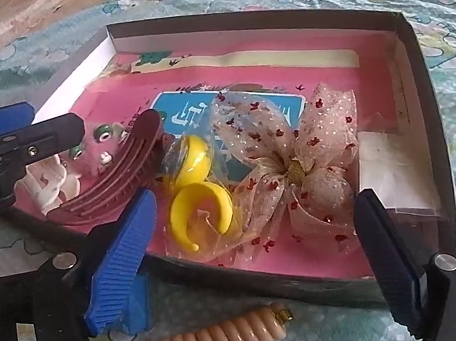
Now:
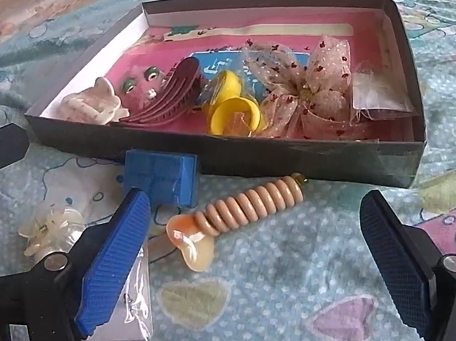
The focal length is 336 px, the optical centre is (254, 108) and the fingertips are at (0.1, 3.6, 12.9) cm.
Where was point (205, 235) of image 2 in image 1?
out of view
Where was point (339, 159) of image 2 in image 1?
[336, 293]
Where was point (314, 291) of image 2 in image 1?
out of view
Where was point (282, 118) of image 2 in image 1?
[262, 214]
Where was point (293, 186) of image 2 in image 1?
[272, 324]
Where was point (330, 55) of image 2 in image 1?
[329, 118]
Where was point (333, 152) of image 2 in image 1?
[329, 290]
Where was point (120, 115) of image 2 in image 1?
[66, 193]
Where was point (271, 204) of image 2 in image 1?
out of view
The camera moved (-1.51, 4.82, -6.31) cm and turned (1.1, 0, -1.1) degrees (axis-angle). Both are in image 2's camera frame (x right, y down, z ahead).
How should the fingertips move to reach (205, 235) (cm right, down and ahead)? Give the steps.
In image 1: out of view, so can't triangulate
Estimated depth ≈ 16.7 cm
Right of the camera ≈ -2.6 cm
Down from the camera ≈ 6.7 cm
Offset = (right, down, depth) - fingertips = (-2.6, 6.7, 16.7) - (0.1, 3.6, 12.9) = (-2.7, 3.1, 3.8) cm
Would the fingertips close on that exact spot? no
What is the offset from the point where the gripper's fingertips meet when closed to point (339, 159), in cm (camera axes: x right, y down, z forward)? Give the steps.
In image 1: (336, 293)
Lens distortion: too large to triangulate
Estimated depth ≈ 17.6 cm
Right of the camera ≈ 4.6 cm
Down from the camera ≈ 2.8 cm
Offset = (right, down, depth) - fingertips = (4.6, 2.8, 17.6) - (0.1, 3.6, 12.9) = (4.5, -0.8, 4.7) cm
Would the fingertips close on that exact spot? no
